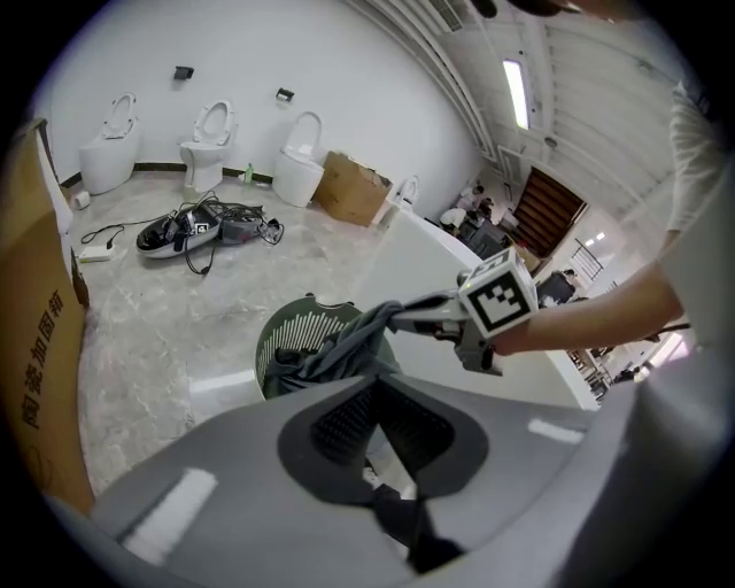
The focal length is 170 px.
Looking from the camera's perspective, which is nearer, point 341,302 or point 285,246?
point 341,302

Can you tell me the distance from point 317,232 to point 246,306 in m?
0.948

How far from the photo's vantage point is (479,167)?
3420mm

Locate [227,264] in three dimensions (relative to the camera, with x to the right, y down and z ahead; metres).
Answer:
(-0.695, -0.133, 0.704)

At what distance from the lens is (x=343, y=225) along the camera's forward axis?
1795 millimetres

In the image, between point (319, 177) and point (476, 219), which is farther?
point (476, 219)

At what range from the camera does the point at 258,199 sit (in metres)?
1.339

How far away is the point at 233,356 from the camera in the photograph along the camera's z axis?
0.468m

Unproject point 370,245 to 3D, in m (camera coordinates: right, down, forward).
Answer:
(0.003, -0.482, 1.752)

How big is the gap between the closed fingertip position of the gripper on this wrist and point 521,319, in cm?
15.7

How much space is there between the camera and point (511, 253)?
0.162 metres

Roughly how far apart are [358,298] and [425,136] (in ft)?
10.249

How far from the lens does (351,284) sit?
110.2 cm

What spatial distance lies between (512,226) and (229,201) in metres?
4.500

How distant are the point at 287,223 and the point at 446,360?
55.46 inches

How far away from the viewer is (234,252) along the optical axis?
2.562 ft

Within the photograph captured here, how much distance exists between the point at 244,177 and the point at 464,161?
419.3 cm

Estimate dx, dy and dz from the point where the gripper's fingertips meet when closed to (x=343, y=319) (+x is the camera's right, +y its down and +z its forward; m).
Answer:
(-0.087, 0.032, 0.407)

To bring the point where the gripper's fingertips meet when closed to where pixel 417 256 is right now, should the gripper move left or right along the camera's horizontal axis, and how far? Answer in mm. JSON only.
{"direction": "right", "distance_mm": 153}

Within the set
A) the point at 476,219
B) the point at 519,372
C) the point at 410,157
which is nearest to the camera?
the point at 519,372

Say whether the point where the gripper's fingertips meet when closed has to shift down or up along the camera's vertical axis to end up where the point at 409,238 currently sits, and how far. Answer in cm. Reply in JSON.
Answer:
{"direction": "up", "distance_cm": 24.3}

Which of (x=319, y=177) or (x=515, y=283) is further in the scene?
(x=319, y=177)

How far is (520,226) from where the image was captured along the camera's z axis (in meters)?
3.547

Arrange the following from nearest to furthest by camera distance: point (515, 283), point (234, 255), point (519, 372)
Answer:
point (515, 283)
point (519, 372)
point (234, 255)

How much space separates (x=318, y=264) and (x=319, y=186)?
149.0 centimetres

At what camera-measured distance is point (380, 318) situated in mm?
247

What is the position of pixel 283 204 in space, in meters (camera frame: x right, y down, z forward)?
(-0.846, -0.846, 1.479)
